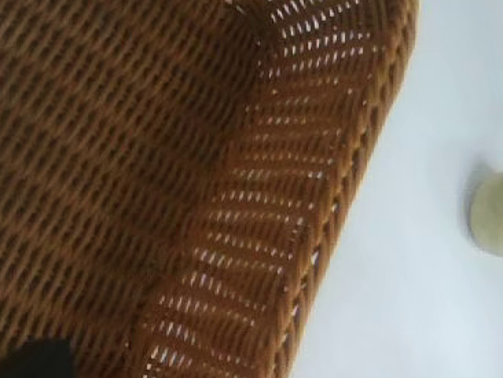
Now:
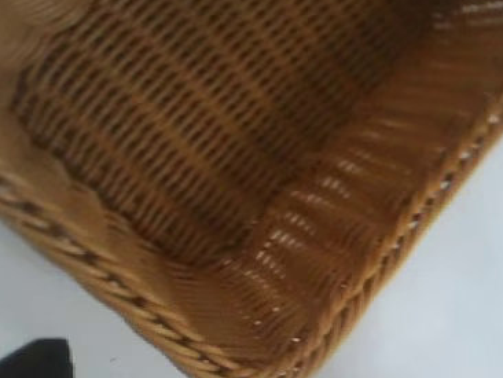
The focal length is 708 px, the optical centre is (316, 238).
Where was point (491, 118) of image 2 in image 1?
[342, 175]
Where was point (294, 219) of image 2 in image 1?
[170, 329]
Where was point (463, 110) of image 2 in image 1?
[313, 171]
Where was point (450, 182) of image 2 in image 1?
[318, 253]
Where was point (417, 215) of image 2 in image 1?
[296, 299]
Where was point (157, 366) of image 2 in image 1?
out of view
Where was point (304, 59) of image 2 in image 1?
[132, 156]
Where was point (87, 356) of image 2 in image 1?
out of view
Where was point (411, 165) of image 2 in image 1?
[277, 247]
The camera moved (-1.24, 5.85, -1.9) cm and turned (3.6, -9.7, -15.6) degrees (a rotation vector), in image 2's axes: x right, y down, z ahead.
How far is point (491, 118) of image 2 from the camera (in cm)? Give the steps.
Same point in image 1: (342, 175)
Lens distortion: small
Without the rotation = (342, 175) rotated by (-3.6, 9.7, 15.6) degrees = (473, 244)
Parallax in y = 244 − 118 = 126 px
Pixels from centre = 244 − 238 = 6 px
Depth = (focal length × move down − pixels from centre × move ahead) ÷ parallax = (708 × 5.85 − 6 × (-1.9)) ÷ 126 = (4141.8 − (-11.4)) ÷ 126 = 4153.2 ÷ 126 = 33.0 cm
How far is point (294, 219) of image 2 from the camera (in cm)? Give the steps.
Same point in image 1: (170, 329)
Lens distortion: small
Without the rotation = (170, 329) rotated by (-3.6, 9.7, 15.6) degrees = (265, 345)
Parallax in y = 345 − 219 = 126 px
Pixels from centre = 345 − 238 = 107 px
Depth = (focal length × move down − pixels from centre × move ahead) ÷ parallax = (708 × 5.85 − 107 × (-1.9)) ÷ 126 = (4141.8 − (-203.3)) ÷ 126 = 4345.1 ÷ 126 = 34.5 cm
